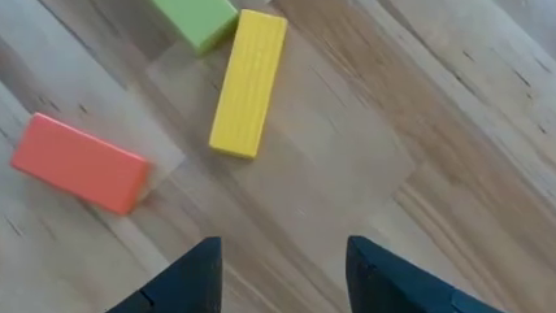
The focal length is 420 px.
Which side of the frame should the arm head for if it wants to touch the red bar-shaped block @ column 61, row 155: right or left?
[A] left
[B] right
[A] left
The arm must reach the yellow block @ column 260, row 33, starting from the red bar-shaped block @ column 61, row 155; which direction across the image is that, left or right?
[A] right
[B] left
[A] right
